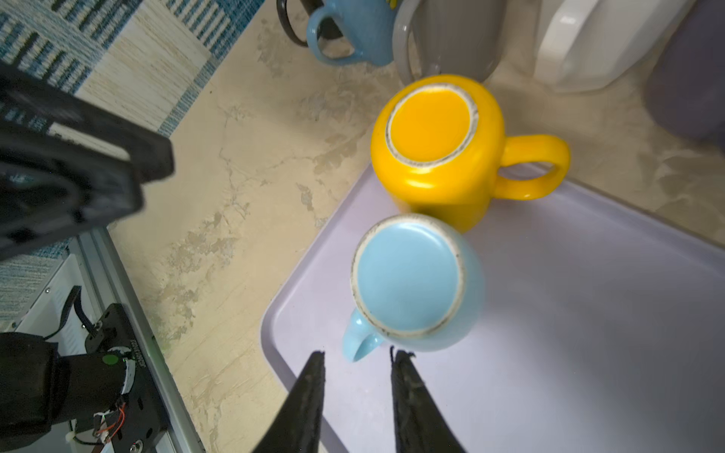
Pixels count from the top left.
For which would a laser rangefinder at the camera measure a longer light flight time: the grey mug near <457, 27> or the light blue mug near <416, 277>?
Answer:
the grey mug
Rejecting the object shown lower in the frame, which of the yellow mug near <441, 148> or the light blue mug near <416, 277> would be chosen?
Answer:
the yellow mug
